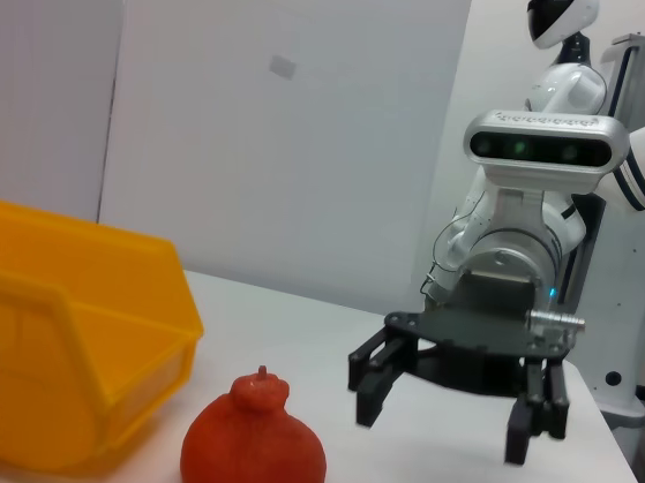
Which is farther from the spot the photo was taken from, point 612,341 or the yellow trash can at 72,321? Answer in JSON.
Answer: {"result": "point 612,341"}
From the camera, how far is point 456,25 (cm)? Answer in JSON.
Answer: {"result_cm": 82.1}
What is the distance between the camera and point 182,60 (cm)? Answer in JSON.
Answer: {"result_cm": 85.4}
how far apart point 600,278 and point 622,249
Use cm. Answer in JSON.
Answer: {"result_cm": 10.3}
